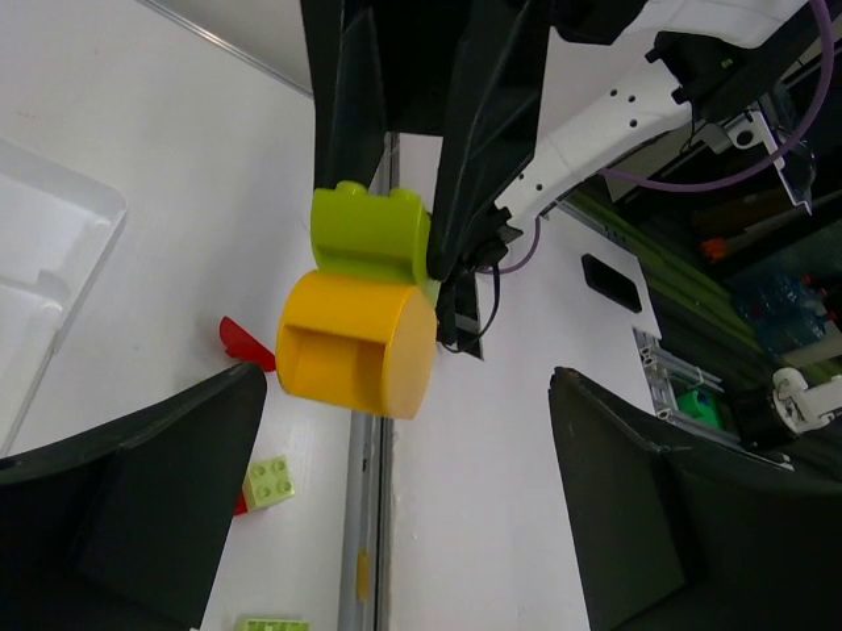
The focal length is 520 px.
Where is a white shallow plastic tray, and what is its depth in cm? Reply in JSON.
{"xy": [59, 216], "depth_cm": 41.7}
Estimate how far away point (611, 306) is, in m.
0.924
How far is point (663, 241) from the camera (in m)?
3.806
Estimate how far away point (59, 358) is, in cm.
37.0
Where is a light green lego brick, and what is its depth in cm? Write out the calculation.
Position in the image: (267, 485)
Edge pixels: (260, 462), (272, 504)
Span in the image = √((272 − 260)² + (504 − 462)²) = 44 px
True span ≈ 3.1 cm
Depth = focal length × true span ÷ span in the image = 520 × 3.1 ÷ 44 = 36.6 cm
